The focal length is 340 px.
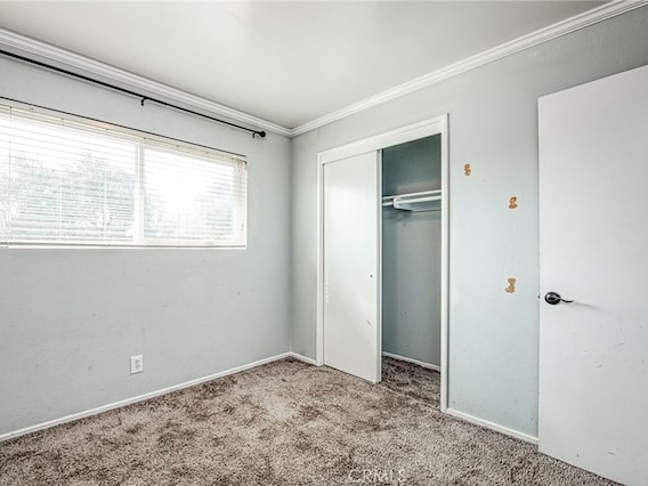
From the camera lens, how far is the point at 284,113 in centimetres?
323

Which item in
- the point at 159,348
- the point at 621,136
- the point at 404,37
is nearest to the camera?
the point at 621,136

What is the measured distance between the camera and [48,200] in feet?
6.90

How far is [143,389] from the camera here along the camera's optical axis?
99.6 inches

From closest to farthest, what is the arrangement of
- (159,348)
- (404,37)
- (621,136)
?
(621,136)
(404,37)
(159,348)

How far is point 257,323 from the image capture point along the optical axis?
3347 mm

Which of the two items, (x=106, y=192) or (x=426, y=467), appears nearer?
(x=426, y=467)

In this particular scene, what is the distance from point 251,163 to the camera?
10.9 ft

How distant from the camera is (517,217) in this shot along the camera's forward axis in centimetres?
216

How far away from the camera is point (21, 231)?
2.01m

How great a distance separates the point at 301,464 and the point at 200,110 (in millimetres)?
2801

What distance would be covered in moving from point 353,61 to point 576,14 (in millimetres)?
1256

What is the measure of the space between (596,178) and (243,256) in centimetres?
266

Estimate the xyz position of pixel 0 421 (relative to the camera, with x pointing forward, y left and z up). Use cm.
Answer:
(192, 194, -107)

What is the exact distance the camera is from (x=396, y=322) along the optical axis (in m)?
3.79

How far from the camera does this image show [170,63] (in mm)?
2306

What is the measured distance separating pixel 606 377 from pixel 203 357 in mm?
2756

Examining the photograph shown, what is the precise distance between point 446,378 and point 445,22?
7.53 feet

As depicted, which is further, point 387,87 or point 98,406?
point 387,87

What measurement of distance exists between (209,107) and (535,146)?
2.53m

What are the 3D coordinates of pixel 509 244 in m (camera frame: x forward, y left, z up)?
(2.20, -1.17, -0.01)

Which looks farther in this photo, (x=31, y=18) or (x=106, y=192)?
(x=106, y=192)

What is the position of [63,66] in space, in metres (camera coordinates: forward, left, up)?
(2.16, 1.75, 1.18)
